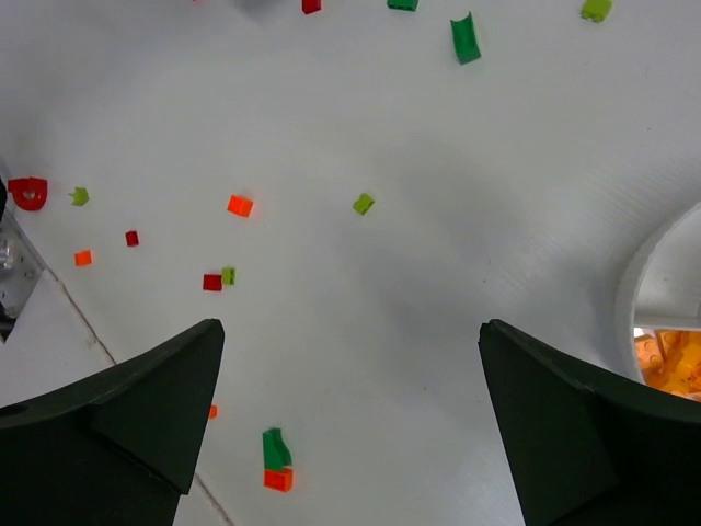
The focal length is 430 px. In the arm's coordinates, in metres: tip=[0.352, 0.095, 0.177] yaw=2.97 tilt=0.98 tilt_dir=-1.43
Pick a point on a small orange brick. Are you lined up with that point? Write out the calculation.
Small orange brick: at (239, 205)
Where the gripper would land, going straight down: (461, 310)
Gap right in the picture ~ -0.198 m
Gap up in the picture ~ 0.094 m
Picture right, in the arm's axes = (cos(yaw), sin(yaw)) = (cos(2.97), sin(2.97)) = (-0.985, 0.171)
Picture up, in the arm's axes = (-sin(yaw), cos(yaw)) = (-0.171, -0.985)
Move = gap right * picture right + gap up * picture up = -0.198 * (-0.985, 0.171) + 0.094 * (-0.171, -0.985) = (0.179, -0.126) m
Target = tip + move = (0.352, 0.095) + (0.179, -0.126) = (0.531, -0.031) m
Length of the move = sqrt(0.179**2 + (-0.126)**2) = 0.219 m
Lined up (within 0.02 m)? 0.219 >= 0.02, so no
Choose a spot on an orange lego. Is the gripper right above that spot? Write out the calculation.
Orange lego: at (278, 481)
Where the gripper would land, going straight down: (461, 310)
Gap right in the picture ~ -0.159 m
Gap up in the picture ~ -0.151 m
Picture right, in the arm's axes = (cos(yaw), sin(yaw)) = (cos(2.97), sin(2.97)) = (-0.985, 0.171)
Picture up, in the arm's axes = (-sin(yaw), cos(yaw)) = (-0.171, -0.985)
Move = gap right * picture right + gap up * picture up = -0.159 * (-0.985, 0.171) + (-0.151) * (-0.171, -0.985) = (0.182, 0.122) m
Target = tip + move = (0.352, 0.095) + (0.182, 0.122) = (0.534, 0.217) m
Length of the move = sqrt(0.182**2 + 0.122**2) = 0.219 m
Lined up (within 0.02 m)? 0.219 >= 0.02, so no
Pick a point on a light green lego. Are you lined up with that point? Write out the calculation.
Light green lego: at (366, 202)
Where the gripper would land, going straight down: (461, 310)
Gap right in the picture ~ -0.074 m
Gap up in the picture ~ 0.088 m
Picture right, in the arm's axes = (cos(yaw), sin(yaw)) = (cos(2.97), sin(2.97)) = (-0.985, 0.171)
Picture up, in the arm's axes = (-sin(yaw), cos(yaw)) = (-0.171, -0.985)
Move = gap right * picture right + gap up * picture up = -0.074 * (-0.985, 0.171) + 0.088 * (-0.171, -0.985) = (0.058, -0.099) m
Target = tip + move = (0.352, 0.095) + (0.058, -0.099) = (0.410, -0.004) m
Length of the move = sqrt(0.058**2 + (-0.099)**2) = 0.115 m
Lined up (within 0.02 m)? 0.115 >= 0.02, so no
